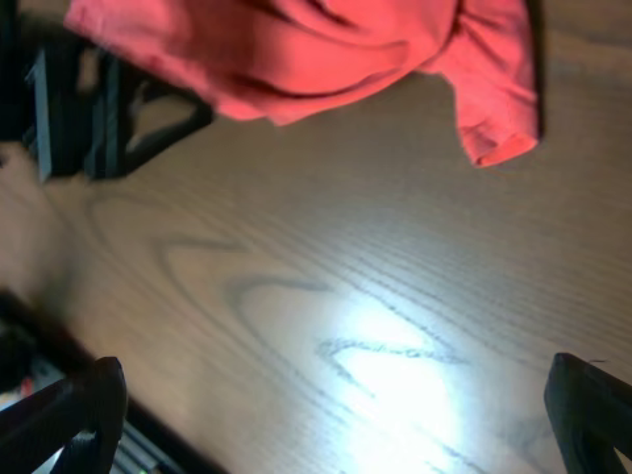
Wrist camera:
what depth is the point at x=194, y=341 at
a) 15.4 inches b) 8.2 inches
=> a
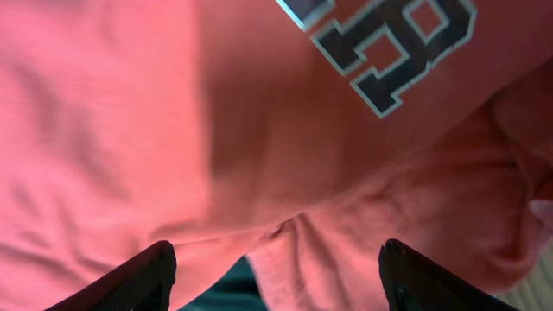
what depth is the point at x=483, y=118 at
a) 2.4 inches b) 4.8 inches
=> b
